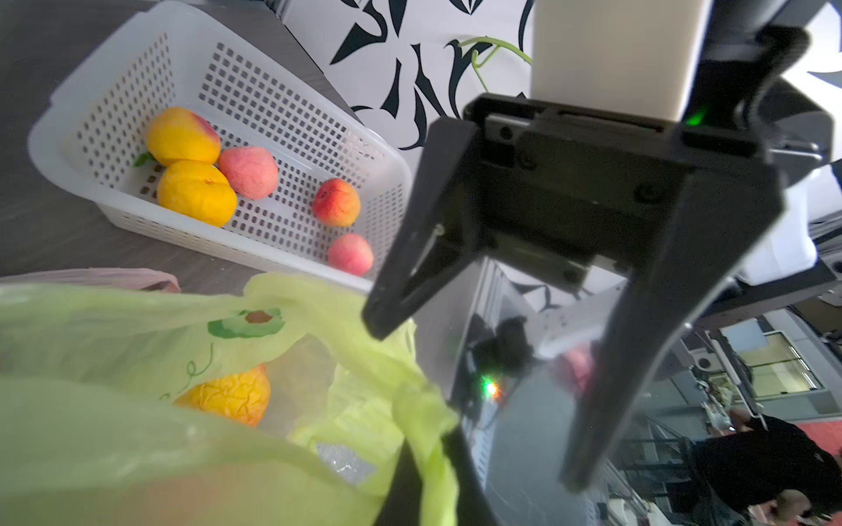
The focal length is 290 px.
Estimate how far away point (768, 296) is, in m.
0.305
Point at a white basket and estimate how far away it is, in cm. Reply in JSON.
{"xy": [173, 59], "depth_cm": 33.2}
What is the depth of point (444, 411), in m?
0.086
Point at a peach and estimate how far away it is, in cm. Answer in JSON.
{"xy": [337, 200], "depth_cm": 42.9}
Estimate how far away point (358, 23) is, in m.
0.617
